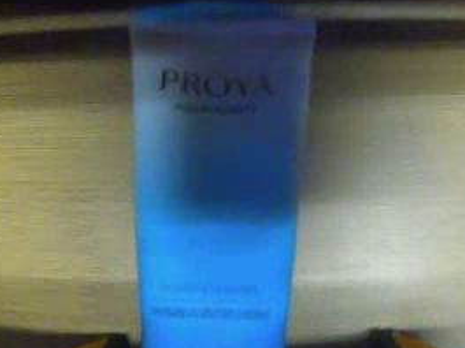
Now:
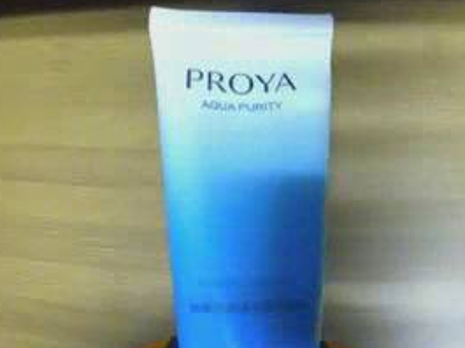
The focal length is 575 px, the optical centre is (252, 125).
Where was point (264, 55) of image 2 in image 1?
moved
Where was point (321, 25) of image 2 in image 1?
moved
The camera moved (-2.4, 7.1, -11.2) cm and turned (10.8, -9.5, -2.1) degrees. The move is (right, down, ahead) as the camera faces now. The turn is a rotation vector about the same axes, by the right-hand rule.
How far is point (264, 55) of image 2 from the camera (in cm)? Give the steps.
Same point in image 1: it moved, so can't triangulate
Depth ≈ 12.0 cm
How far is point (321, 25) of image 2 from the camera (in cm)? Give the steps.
Same point in image 1: it moved, so can't triangulate
Depth ≈ 12.2 cm
